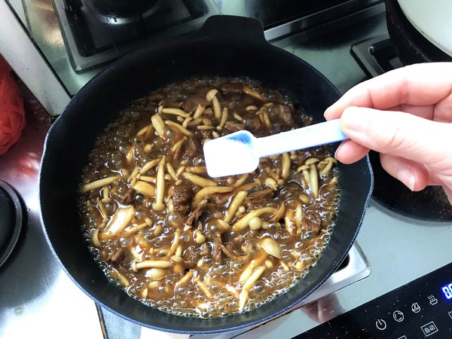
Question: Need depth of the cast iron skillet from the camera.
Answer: Maybe 62.3 cm.

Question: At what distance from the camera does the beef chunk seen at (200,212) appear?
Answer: It's roughly 58.7 cm from the lens.

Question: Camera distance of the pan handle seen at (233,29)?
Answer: Somewhere near 58.7 cm.

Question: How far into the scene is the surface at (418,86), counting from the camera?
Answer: Roughly 53.1 cm.

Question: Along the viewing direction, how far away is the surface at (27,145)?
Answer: Looks like 64.6 cm.

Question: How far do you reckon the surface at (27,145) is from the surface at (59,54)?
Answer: About 10.2 cm.

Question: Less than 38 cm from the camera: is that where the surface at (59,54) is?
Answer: No

